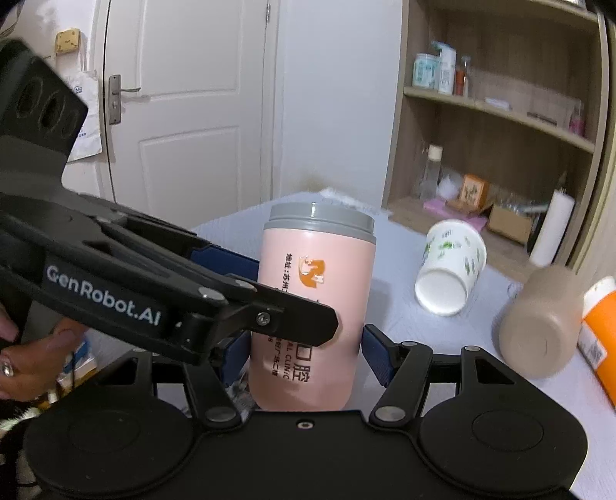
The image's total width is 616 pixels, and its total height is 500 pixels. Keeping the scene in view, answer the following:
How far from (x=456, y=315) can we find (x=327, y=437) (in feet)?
0.798

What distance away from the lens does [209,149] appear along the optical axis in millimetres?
1177

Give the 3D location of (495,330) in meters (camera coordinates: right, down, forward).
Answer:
(0.185, 0.063, 0.230)

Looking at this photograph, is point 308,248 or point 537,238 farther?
point 537,238

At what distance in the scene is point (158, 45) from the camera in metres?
0.762

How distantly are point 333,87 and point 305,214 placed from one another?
1215mm

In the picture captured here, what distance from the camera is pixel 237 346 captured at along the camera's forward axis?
4.46 inches

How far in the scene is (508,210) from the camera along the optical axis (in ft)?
1.893

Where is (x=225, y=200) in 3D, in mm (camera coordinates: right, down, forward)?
(-401, -330, 1369)

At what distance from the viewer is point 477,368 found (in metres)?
0.078

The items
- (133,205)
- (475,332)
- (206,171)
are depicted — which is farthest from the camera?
(206,171)

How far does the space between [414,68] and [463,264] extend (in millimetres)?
569

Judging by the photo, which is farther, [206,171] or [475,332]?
[206,171]

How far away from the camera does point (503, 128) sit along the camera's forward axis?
24.13 inches

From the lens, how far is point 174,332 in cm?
6.5

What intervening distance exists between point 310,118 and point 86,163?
1.001m

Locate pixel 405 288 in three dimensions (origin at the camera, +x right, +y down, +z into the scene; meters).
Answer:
(0.102, 0.022, 0.281)

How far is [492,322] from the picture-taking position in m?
0.240

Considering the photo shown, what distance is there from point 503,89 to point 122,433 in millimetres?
960

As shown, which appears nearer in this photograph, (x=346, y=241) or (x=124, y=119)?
(x=346, y=241)

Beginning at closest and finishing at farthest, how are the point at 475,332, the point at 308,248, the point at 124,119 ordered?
the point at 308,248 → the point at 475,332 → the point at 124,119

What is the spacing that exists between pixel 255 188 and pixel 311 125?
45.1 centimetres

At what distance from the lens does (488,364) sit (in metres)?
0.074
